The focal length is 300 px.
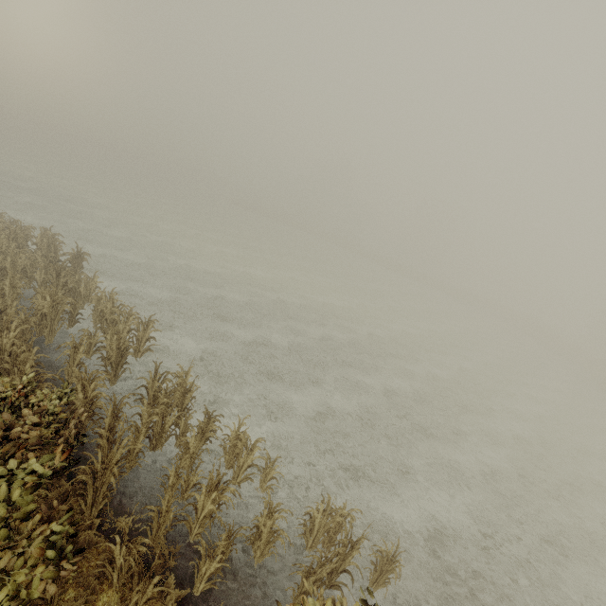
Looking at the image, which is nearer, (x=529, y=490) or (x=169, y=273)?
(x=529, y=490)

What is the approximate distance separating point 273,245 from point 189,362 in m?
32.8

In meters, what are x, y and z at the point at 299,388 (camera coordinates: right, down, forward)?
(-0.14, 3.69, 13.05)

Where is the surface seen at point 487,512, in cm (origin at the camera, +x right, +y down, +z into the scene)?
(630, 718, 1037)

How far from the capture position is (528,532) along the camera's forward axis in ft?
33.5

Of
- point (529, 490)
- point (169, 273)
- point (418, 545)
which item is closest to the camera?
point (418, 545)

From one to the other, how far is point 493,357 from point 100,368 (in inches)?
1231

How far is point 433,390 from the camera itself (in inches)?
690

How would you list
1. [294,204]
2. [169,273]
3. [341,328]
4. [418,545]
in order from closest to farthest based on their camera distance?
[418,545]
[169,273]
[341,328]
[294,204]

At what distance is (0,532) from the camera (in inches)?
123

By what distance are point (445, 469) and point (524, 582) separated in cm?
356

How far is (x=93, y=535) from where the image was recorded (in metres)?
5.62

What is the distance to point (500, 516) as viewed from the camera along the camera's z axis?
34.2ft

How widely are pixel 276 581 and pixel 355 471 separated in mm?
4270

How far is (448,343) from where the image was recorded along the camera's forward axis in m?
27.8

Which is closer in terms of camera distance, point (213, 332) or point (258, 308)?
point (213, 332)

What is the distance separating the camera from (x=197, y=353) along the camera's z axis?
503 inches

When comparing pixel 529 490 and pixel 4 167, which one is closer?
pixel 529 490

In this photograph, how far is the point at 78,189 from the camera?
31.7 m

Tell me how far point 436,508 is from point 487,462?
4.90m

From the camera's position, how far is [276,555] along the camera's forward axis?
6.27m
